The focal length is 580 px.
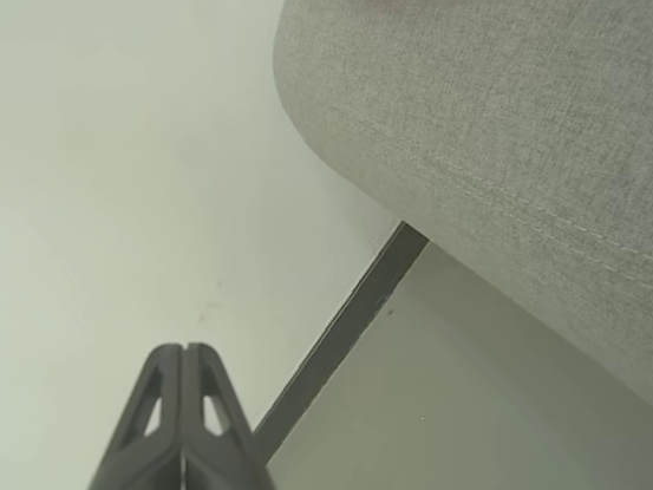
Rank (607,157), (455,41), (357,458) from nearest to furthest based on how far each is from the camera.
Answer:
(607,157) < (455,41) < (357,458)

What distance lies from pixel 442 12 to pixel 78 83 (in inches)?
14.48

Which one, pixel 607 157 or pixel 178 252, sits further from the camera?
pixel 178 252

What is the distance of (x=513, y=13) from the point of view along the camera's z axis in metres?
0.256

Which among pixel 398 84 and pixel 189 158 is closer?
pixel 398 84

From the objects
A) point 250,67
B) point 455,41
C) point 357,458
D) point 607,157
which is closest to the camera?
point 607,157

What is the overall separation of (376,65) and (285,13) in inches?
7.27

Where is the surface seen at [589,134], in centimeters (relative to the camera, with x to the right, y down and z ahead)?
(8.5, -3.5, 21.8)

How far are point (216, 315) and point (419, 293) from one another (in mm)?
248

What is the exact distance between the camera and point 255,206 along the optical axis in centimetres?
64.8

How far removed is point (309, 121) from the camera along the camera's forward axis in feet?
1.476

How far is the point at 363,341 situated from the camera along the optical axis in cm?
77.4

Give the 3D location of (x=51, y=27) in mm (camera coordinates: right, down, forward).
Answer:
(-239, -192, 504)

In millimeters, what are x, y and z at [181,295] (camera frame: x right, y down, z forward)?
(-167, 57, 659)

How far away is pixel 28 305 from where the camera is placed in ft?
1.948

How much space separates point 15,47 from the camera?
1.635 ft

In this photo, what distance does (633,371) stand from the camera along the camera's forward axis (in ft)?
0.770

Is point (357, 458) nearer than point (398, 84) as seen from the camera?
No

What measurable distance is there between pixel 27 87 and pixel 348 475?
557 millimetres

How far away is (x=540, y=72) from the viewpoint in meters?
0.240

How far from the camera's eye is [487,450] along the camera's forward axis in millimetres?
579

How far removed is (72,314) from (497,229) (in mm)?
507

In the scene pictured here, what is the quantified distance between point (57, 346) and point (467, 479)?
47.1cm
